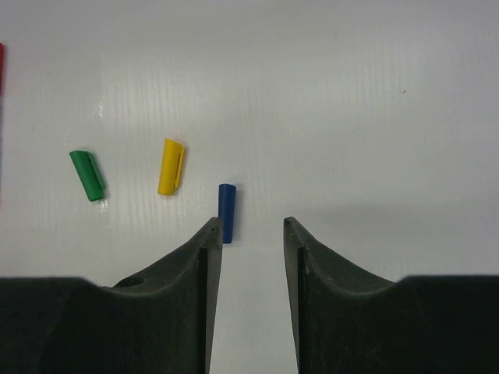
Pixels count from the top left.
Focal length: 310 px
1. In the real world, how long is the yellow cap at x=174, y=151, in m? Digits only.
0.039
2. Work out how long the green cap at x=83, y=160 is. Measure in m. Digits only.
0.041
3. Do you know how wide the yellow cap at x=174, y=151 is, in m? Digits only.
0.014
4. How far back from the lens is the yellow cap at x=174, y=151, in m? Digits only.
0.223
